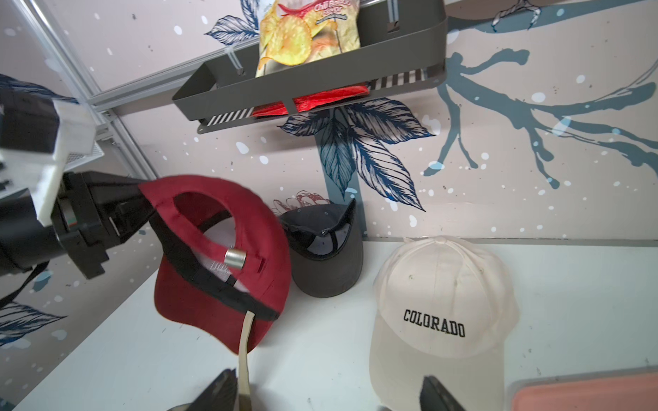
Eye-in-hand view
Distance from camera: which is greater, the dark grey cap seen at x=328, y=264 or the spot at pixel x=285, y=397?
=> dark grey cap seen at x=328, y=264
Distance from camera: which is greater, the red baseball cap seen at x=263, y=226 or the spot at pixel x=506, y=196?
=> spot at pixel x=506, y=196
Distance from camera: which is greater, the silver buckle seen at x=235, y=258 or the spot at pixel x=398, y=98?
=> spot at pixel x=398, y=98
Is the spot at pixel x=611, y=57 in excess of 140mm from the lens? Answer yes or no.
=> yes
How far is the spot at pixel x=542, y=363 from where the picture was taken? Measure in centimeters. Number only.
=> 30.9
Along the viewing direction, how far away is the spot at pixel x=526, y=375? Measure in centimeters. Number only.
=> 30.3
